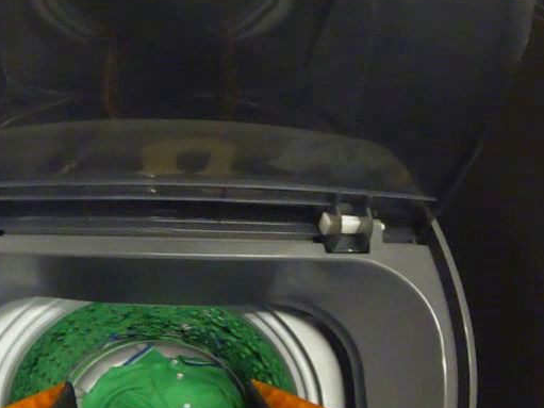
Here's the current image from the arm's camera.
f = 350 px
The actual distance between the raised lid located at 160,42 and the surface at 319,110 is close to 7.9 cm.
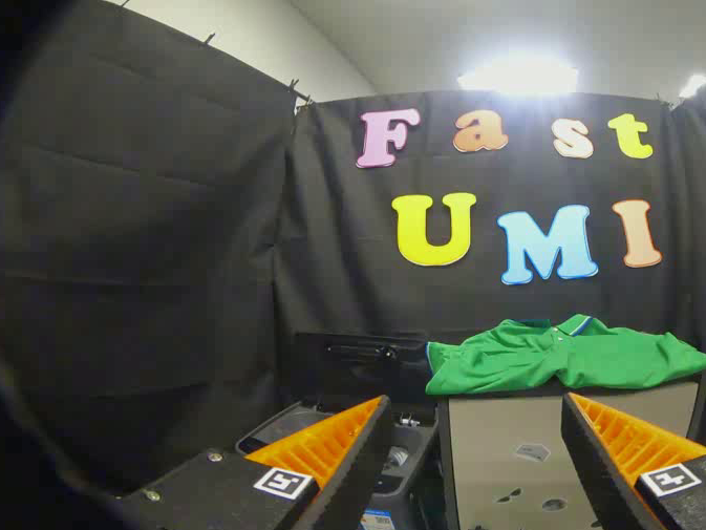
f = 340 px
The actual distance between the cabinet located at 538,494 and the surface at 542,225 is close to 106.9 cm.
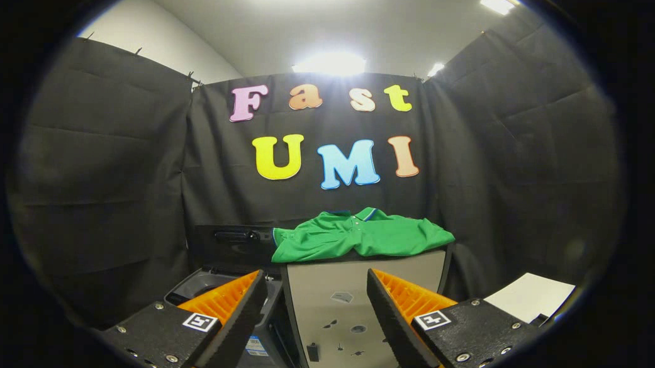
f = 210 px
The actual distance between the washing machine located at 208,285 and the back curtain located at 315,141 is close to 108.4 cm.
